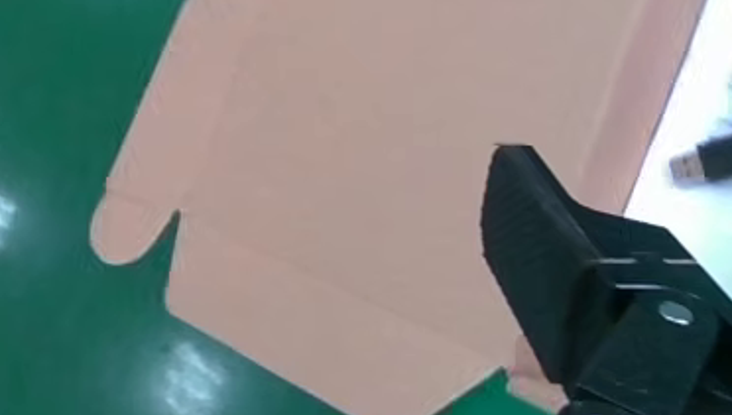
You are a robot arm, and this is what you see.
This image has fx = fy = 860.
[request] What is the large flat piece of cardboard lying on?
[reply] It is lying on a shiny green surface.
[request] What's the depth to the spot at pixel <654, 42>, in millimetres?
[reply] From where the picture was taken, the spot at pixel <654, 42> is about 383 millimeters away.
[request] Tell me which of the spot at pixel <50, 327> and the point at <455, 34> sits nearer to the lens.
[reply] Checking the spot at pixel <50, 327> against the point at <455, 34>, the one with less depth is the point at <455, 34>.
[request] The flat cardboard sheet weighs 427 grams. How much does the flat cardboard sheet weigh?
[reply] 427 grams
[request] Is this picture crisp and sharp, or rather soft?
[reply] It is rather soft, with slightly blurred edges and little fine detail.
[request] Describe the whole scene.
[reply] A large, flat, pinkish-tan piece of cardboard with folded creases and a rounded tab lies on a shiny green surface. A black gripper reaches in from the lower right. At the right edge, a black USB plug with a metal end sits against a bright white area.
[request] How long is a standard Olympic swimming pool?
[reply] A standard Olympic swimming pool is 50 metres long.
